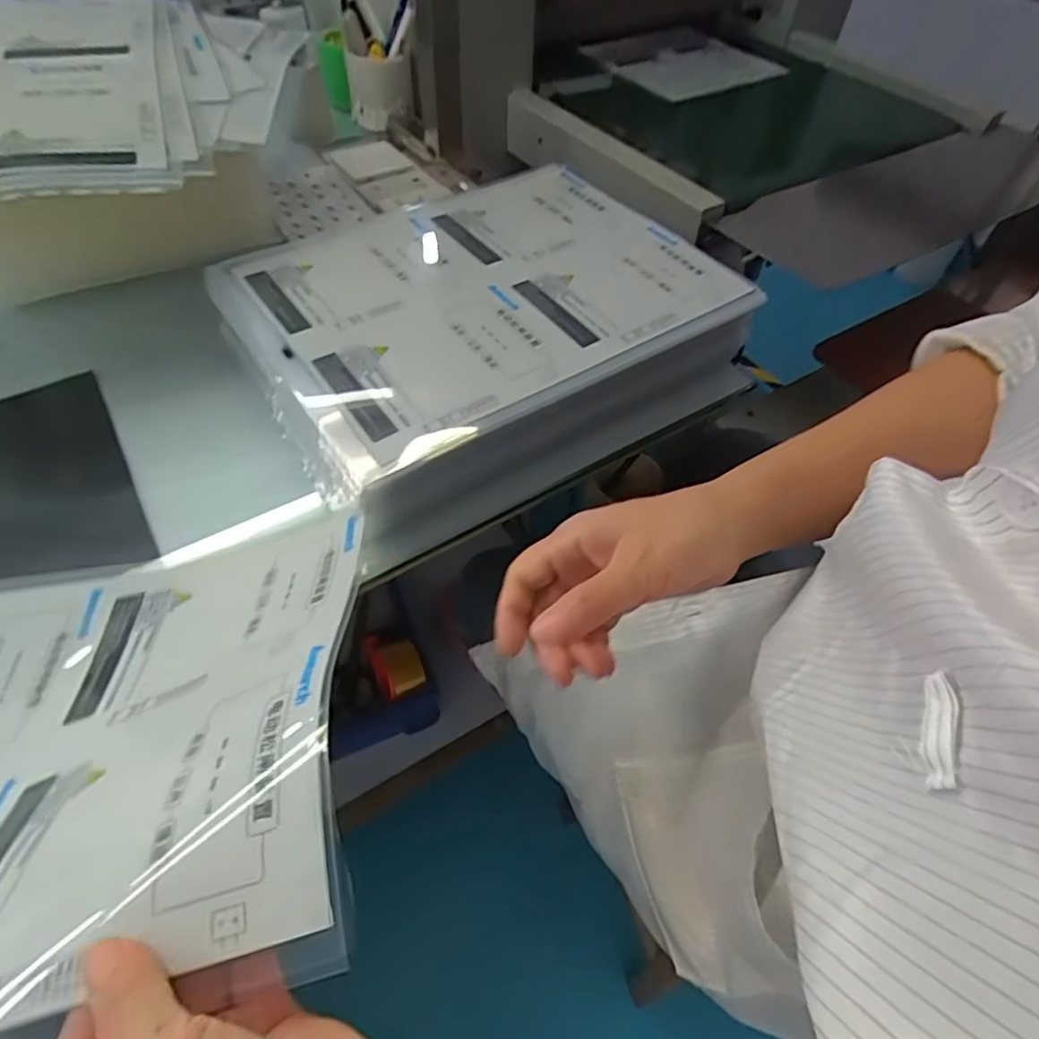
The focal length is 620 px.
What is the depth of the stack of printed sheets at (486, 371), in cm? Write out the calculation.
Edge pixels: (327, 502), (756, 290)
Physical size ≈ 42.6 cm
Apparent size = √((756 - 327)² + (502 - 290)²) = 479 px
Depth = focal length × physical size / apparent size = 620 × 42.6 / 479 = 55.1 cm
